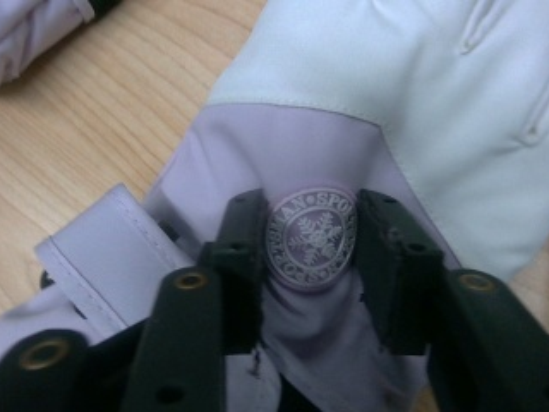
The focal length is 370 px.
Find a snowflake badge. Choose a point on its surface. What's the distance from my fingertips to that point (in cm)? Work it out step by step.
Where the fingertips would meet: pixel (303, 234), depth ≈ 11.2 cm
Snowflake badge: pixel (311, 225), depth ≈ 9.8 cm
Ahead = object depth − fingertip depth = 9.8 − 11.2 = -1.4 cm
Right of the fingertips ≈ 0.1 cm
Down from the fingertips ≈ -0.3 cm
Distance = √(ahead² + right² + down²) = √((-1.4)² + 0.1² + (-0.3)²) = 1.4 cm
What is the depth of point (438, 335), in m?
0.07
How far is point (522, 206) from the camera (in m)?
0.10
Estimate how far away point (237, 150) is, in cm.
10.0
